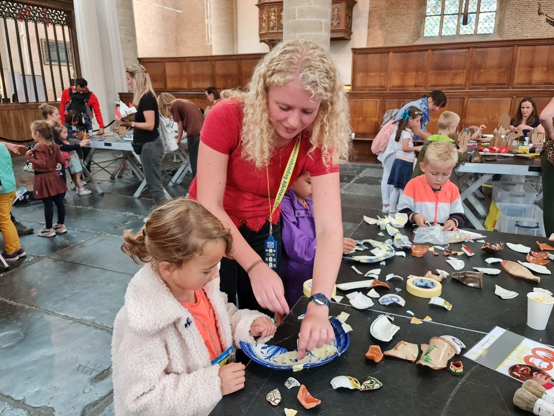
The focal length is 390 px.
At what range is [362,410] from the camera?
935 millimetres

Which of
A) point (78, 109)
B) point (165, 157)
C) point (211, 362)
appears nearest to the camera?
point (211, 362)

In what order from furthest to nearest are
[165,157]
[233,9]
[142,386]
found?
[233,9] → [165,157] → [142,386]

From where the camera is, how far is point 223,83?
11.3 meters

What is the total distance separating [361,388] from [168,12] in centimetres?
1995

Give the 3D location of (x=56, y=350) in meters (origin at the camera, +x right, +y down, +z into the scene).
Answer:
(-1.42, 0.91, 2.50)

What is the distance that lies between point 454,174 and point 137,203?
4.44 m

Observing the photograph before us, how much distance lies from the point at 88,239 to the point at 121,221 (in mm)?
661

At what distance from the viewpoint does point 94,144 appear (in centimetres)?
623

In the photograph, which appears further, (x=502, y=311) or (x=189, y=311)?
(x=502, y=311)

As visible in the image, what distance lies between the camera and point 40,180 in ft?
14.3

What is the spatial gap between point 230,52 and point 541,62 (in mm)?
11050

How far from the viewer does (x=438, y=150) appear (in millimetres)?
2564

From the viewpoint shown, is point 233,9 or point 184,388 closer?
point 184,388

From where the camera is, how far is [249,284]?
1.84 metres

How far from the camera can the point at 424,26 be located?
12.8m

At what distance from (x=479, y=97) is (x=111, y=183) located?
8029 millimetres

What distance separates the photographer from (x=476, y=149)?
5.05 m

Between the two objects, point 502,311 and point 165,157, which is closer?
point 502,311

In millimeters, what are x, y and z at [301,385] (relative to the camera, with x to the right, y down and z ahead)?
(65, 464, 1019)

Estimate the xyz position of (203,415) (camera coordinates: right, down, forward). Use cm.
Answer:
(-20, 56, 105)

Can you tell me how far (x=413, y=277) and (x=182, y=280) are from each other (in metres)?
0.97

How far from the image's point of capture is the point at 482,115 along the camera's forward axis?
878 cm
